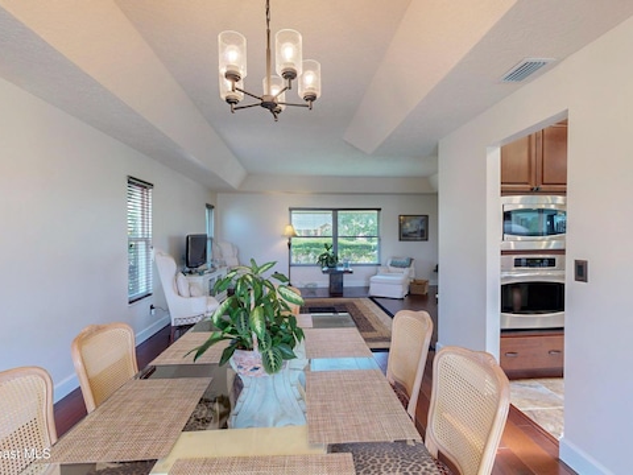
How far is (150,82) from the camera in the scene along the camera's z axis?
2813 millimetres

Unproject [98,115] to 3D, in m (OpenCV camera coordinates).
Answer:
(-1.80, -1.01, 2.89)

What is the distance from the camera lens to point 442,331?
138 inches

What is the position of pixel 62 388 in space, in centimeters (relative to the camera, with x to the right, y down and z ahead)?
(-203, 121, 279)

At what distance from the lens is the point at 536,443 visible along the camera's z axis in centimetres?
213

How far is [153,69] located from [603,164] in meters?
3.09

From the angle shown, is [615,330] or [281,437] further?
[615,330]

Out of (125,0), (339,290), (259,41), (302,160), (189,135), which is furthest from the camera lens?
(339,290)

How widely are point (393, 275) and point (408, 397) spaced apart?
585cm

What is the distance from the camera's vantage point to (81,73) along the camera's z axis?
2.13m

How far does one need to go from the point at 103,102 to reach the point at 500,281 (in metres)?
3.39

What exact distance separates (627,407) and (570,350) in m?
0.39

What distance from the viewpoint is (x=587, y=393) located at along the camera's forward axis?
1830mm

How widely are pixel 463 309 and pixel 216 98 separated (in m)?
3.14

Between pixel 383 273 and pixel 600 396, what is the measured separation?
593 centimetres

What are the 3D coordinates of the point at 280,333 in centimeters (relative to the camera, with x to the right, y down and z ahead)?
(-14, 36, 130)

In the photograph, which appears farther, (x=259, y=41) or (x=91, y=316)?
(x=91, y=316)

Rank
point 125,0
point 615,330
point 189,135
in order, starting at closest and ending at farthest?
point 615,330 → point 125,0 → point 189,135

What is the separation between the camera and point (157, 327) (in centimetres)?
469

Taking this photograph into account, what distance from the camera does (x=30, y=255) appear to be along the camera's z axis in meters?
2.53

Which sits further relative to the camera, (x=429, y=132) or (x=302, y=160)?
(x=302, y=160)

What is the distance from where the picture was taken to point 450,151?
335cm

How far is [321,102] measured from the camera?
361 cm
